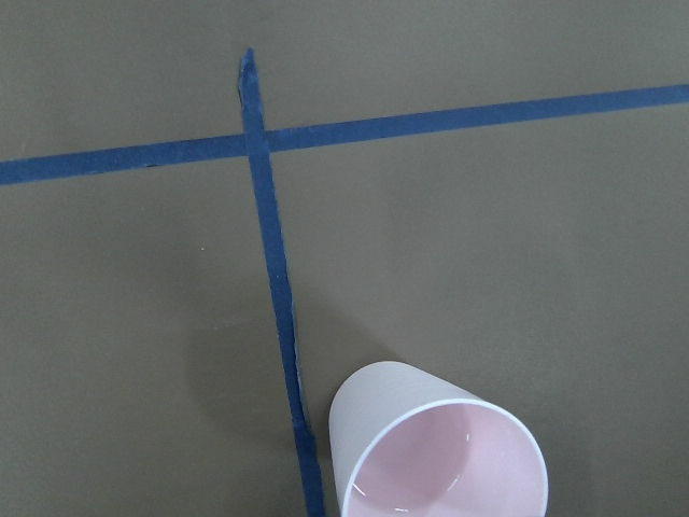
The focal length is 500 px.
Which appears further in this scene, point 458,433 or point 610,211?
point 610,211

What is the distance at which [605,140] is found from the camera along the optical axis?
272mm

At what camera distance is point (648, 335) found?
288 mm

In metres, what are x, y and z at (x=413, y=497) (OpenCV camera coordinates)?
(0.033, 0.114, 0.241)

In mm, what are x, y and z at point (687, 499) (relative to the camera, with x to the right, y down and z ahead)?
(210, 146, 304)

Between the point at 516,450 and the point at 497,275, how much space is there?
0.306ft

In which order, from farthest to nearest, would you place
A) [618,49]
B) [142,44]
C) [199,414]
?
[618,49] > [199,414] > [142,44]

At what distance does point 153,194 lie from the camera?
229mm

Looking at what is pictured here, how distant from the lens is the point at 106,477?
237 millimetres

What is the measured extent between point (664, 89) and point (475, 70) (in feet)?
0.371

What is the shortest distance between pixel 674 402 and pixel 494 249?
0.489 ft

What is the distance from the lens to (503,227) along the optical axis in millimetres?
266

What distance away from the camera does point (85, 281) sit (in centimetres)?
22.8

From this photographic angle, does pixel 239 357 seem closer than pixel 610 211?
Yes

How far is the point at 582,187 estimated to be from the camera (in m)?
0.273

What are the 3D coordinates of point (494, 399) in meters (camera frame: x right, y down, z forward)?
(0.082, 0.076, 0.276)

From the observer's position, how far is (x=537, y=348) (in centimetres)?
27.8

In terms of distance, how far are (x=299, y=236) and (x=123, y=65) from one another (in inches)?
4.30

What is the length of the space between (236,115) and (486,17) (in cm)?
13.5

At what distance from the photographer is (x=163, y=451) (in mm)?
242

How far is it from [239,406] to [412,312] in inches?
3.90

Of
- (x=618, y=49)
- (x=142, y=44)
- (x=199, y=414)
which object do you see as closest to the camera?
(x=142, y=44)

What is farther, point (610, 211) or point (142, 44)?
point (610, 211)
